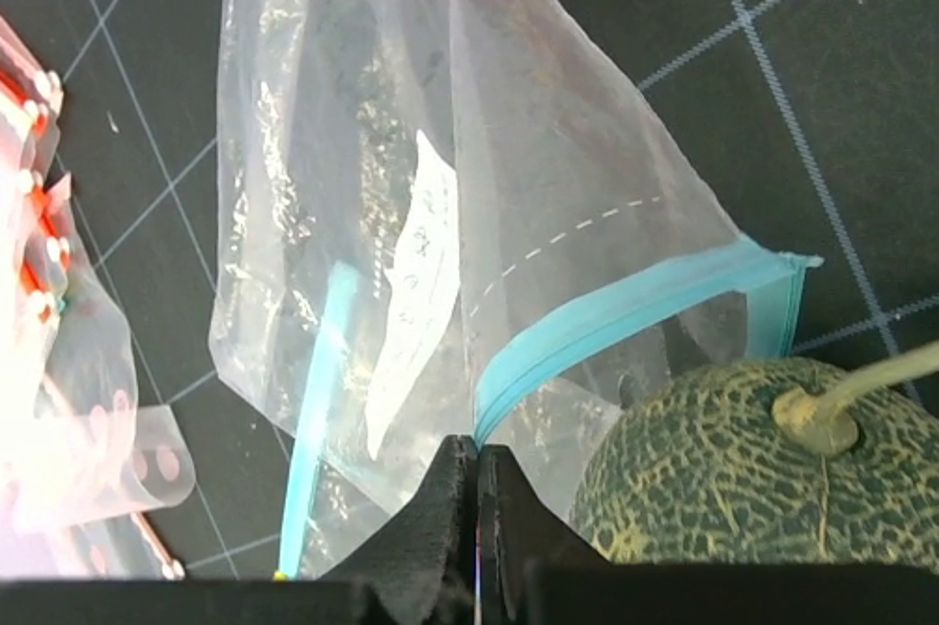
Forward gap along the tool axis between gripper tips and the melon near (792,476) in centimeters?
0.8 centimetres

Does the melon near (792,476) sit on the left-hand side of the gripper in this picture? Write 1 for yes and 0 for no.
0

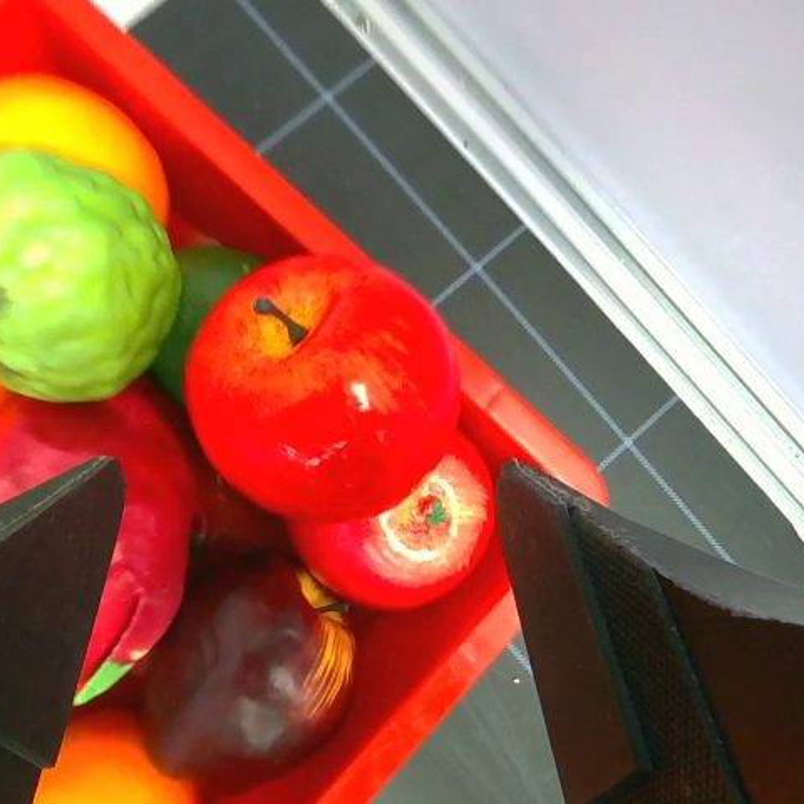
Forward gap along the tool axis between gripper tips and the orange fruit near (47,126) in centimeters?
12.5 centimetres

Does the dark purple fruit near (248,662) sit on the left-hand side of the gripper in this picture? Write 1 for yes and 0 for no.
1

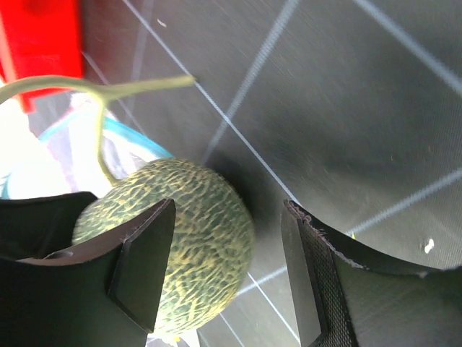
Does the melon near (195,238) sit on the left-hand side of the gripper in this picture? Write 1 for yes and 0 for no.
1

